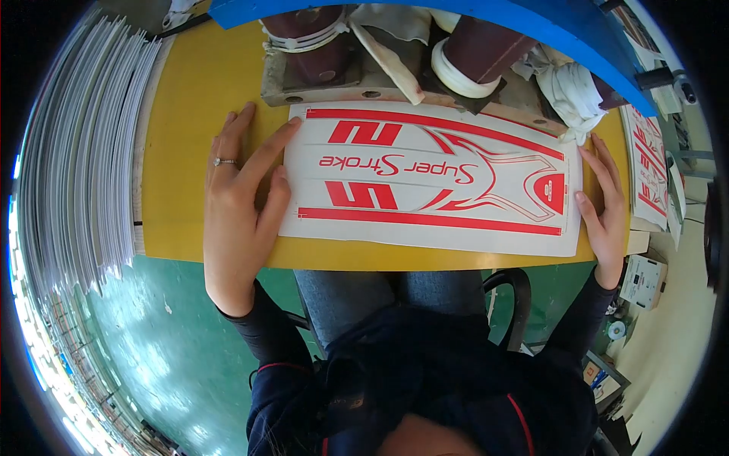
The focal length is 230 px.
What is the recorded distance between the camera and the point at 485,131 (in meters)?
0.179

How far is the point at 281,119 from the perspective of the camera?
18.3 centimetres

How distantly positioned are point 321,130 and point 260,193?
72mm

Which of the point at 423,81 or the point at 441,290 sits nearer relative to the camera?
the point at 423,81

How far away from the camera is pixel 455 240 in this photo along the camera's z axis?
19.2 cm

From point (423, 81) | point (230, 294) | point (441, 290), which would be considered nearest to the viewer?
point (423, 81)

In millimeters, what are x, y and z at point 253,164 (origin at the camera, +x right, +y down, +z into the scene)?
(-85, -52, 153)

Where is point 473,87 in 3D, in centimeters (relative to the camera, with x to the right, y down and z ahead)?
(6.9, -9.6, 11.8)

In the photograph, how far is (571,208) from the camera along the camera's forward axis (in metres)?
0.186

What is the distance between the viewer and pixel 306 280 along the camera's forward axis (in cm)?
43.2

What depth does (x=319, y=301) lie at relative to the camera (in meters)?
0.434

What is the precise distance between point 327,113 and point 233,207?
0.108 metres

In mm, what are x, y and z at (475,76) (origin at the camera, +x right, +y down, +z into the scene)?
(68, -101, 111)

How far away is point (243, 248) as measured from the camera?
158 millimetres

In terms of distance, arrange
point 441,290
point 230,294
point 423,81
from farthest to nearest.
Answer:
point 441,290, point 230,294, point 423,81

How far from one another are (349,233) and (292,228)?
47 mm

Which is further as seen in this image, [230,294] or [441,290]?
[441,290]

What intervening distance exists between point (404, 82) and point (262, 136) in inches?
5.26

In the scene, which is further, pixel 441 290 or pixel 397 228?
pixel 441 290

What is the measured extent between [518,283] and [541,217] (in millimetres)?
276

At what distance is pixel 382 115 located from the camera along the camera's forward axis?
178 millimetres

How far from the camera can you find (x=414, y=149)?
0.182 meters

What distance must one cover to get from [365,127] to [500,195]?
0.135 metres
